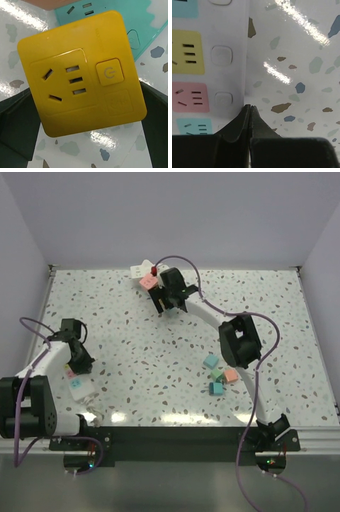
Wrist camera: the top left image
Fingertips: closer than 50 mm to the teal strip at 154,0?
Nope.
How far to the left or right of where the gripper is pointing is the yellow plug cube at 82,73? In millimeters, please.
4 mm left.
